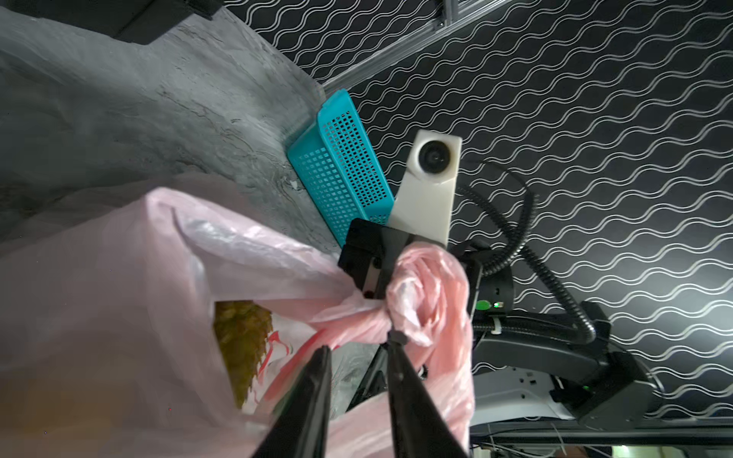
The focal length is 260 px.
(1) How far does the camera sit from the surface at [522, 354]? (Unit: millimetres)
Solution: It's about 265 millimetres away.
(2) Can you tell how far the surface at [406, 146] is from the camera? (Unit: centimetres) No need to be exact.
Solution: 76 centimetres from the camera.
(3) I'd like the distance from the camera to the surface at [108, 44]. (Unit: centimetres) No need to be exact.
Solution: 25 centimetres from the camera.
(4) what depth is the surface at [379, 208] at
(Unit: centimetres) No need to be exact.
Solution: 77 centimetres or so.
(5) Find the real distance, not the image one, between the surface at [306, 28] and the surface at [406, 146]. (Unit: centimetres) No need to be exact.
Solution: Just about 37 centimetres.
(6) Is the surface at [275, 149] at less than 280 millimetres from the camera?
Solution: No.
